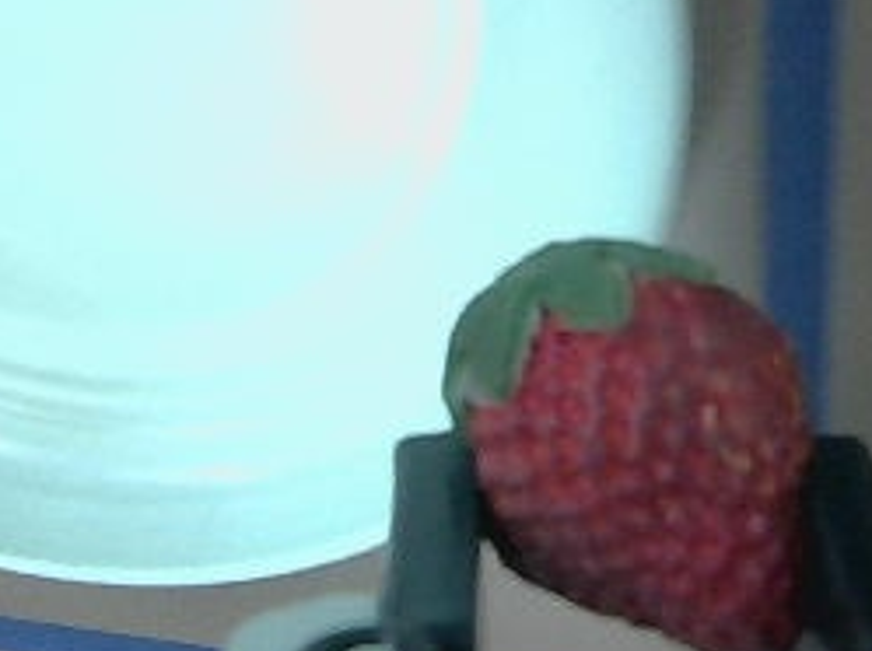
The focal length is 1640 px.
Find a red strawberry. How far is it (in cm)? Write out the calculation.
Position in the image: (621, 393)
Endpoints: (612, 613), (641, 246)
Apparent size = sqrt((641 - 612)^2 + (613 - 246)^2) = 368 px
True size: about 3.1 cm
Distance = focal length * true size / apparent size = 1640 * 3.1 / 368 = 13.8 cm
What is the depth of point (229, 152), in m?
0.244
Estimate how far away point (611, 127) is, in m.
0.218
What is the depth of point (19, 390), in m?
0.270
